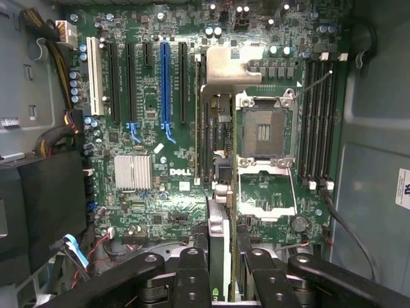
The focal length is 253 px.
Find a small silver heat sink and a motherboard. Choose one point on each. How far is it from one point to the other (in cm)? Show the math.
Small silver heat sink: pixel (134, 172), depth ≈ 31.0 cm
Motherboard: pixel (192, 127), depth ≈ 30.2 cm
Gap across the image ≈ 8.9 cm
Depth gap = 31.0 - 30.2 = 0.8 cm
Total distance = √(gap across the image² + depth gap²) = √(8.9² + 0.8²) = 8.9 cm
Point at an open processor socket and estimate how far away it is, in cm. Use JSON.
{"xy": [264, 132], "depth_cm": 29.8}
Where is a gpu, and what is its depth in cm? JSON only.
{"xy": [217, 243], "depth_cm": 12.5}
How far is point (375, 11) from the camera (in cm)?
23.8
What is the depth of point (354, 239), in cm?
24.2
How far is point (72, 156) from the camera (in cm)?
27.6
